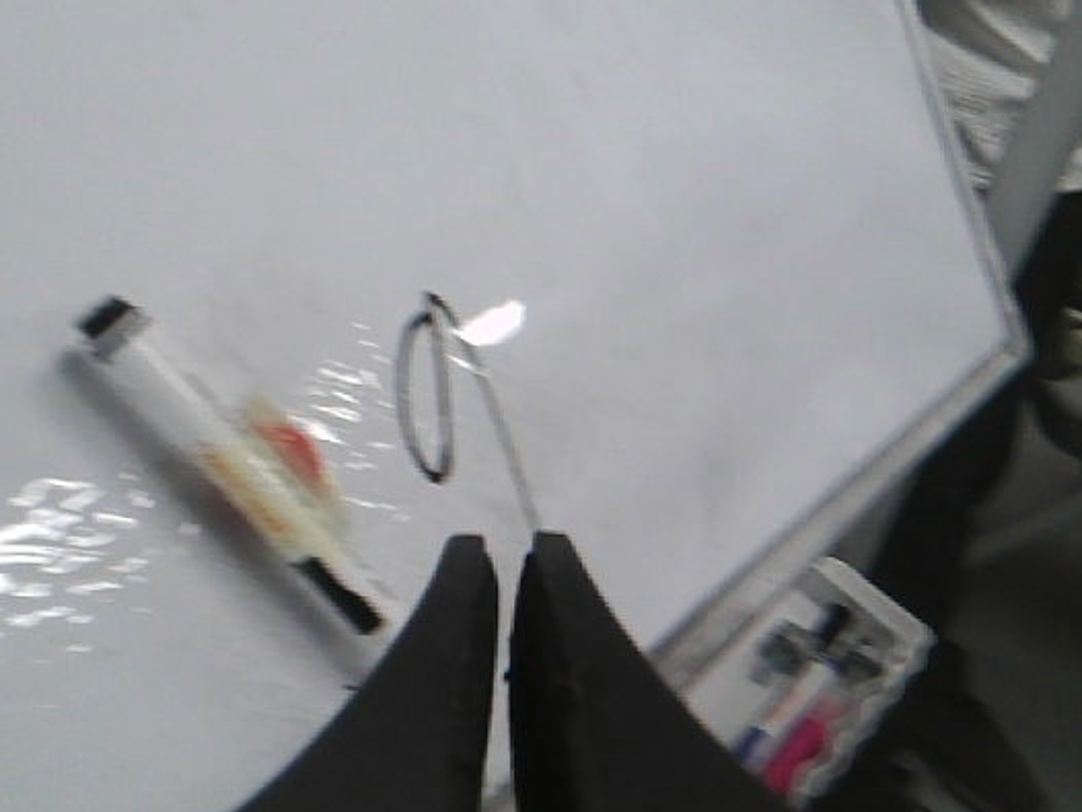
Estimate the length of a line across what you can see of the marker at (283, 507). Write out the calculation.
True size ≈ 13.0 cm
Edge pixels: (92, 313), (392, 618)
Size in the image = sqrt((392 - 92)^2 + (618 - 313)^2) = 428 px
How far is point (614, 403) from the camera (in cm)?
41.0
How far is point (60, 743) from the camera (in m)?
0.262
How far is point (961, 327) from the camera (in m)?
0.604
